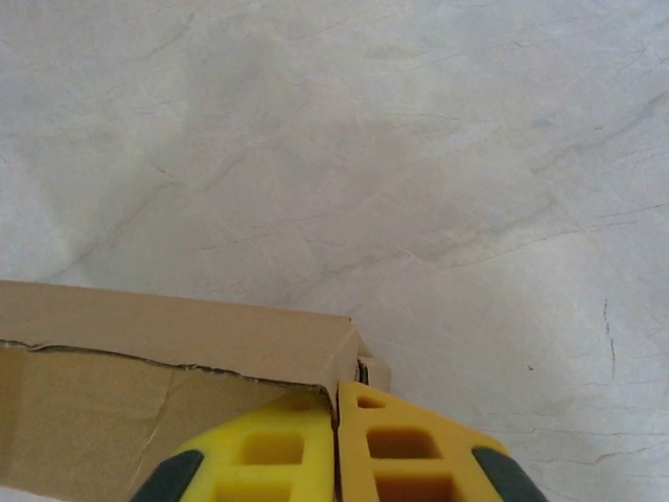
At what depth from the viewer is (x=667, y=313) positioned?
0.233m

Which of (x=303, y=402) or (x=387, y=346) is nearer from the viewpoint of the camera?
(x=303, y=402)

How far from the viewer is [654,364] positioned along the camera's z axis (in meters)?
0.230

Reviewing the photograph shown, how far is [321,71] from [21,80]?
0.277 meters

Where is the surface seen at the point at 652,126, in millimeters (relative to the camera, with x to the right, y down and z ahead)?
(202, -79, 255)

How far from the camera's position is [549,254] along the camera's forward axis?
25.2 centimetres

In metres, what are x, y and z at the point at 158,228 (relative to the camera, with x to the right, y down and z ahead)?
(-0.129, -0.018, 0.309)

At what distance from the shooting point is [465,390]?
0.809ft

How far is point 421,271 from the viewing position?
10.44 inches

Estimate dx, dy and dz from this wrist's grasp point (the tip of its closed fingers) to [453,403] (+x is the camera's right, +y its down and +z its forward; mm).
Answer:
(73, 56, 154)

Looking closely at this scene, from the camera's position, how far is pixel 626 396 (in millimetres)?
230

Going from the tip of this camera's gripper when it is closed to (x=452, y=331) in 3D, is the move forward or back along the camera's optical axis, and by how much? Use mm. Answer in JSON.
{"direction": "forward", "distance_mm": 162}

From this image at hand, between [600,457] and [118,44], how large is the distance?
0.461 meters

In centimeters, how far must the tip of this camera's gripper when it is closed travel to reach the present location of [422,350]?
17.4

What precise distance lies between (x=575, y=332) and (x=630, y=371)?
35 mm

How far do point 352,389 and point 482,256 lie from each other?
0.199m

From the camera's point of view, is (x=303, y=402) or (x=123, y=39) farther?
(x=123, y=39)

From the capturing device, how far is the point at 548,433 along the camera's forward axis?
0.234 metres

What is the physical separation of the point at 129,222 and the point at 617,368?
34.2cm

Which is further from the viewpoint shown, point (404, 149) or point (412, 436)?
point (404, 149)

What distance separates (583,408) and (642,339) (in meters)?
0.052

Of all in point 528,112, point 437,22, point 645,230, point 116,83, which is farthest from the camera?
point 116,83

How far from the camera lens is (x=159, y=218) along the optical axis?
0.310m

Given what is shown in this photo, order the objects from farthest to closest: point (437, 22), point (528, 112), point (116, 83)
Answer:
point (116, 83), point (437, 22), point (528, 112)

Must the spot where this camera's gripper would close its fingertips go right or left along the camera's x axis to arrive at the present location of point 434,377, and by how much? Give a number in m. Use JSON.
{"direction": "right", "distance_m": 0.063}

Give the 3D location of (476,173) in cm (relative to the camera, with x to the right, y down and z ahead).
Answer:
(9.7, -5.2, 27.0)

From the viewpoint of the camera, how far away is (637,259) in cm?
24.2
